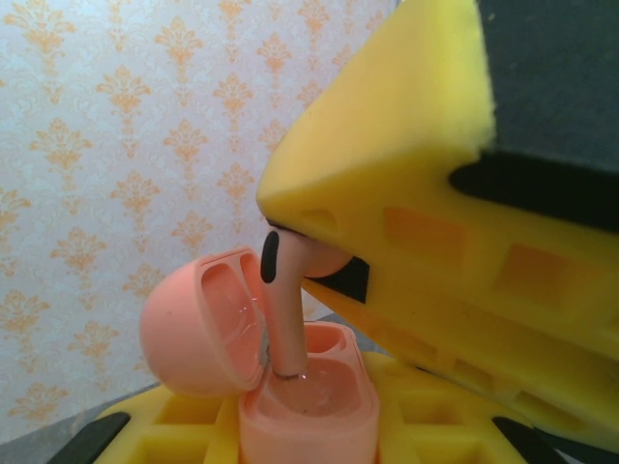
**between pixel x=207, y=244 and the open coral case at x=309, y=416 which is further from camera
a) pixel x=207, y=244 b) the open coral case at x=309, y=416**
a) pixel x=207, y=244

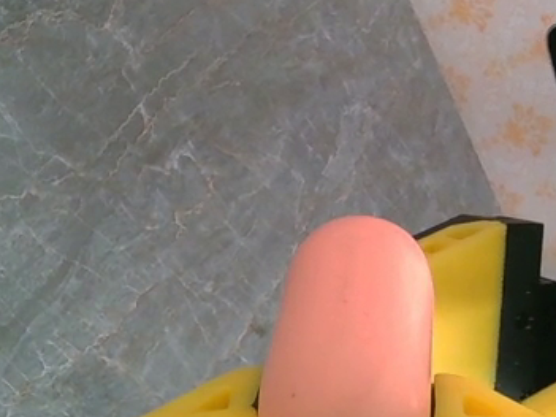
**between pixel x=512, y=287 and pixel x=197, y=322 which is further from camera
a) pixel x=197, y=322 b) pixel x=512, y=287**
a) pixel x=197, y=322

